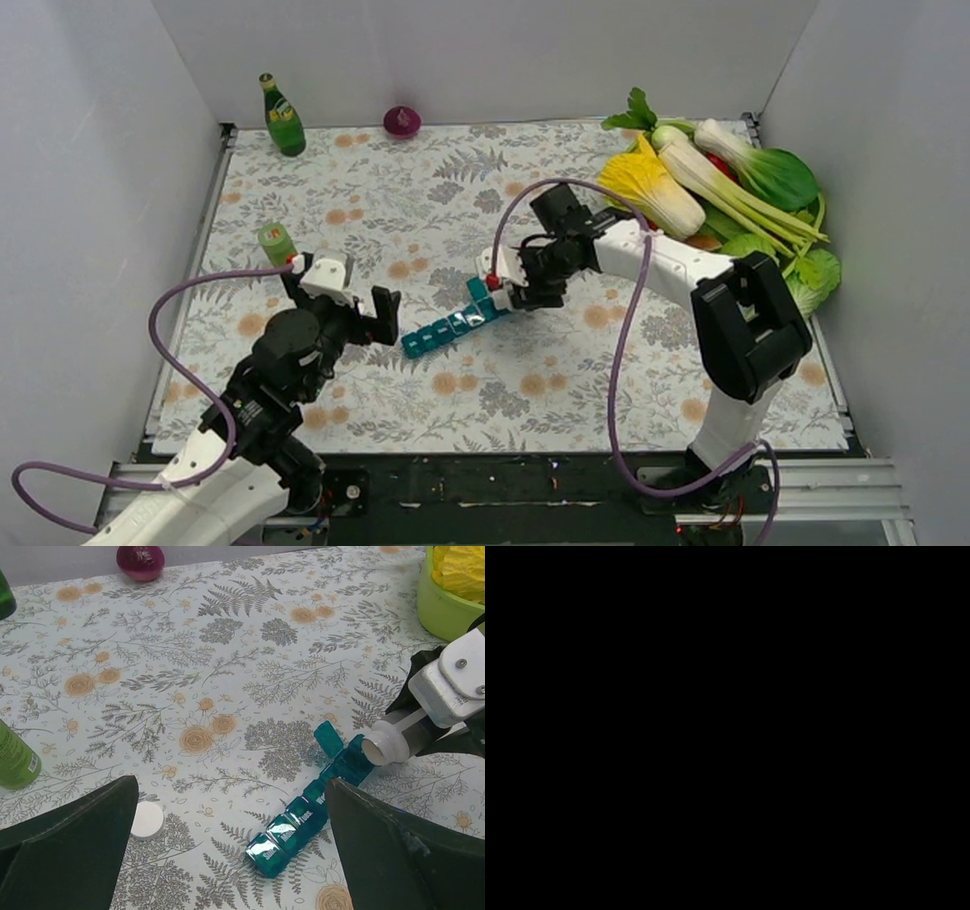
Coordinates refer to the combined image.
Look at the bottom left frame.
- How far forward, along the gripper's axis, is the white bottle cap seen at (147, 820) from the tips of the jaws?
- 75 millimeters.
- My fingers vs the white bottle cap seen at (147, 820): how far apart, left to right?
- 91 millimeters left.
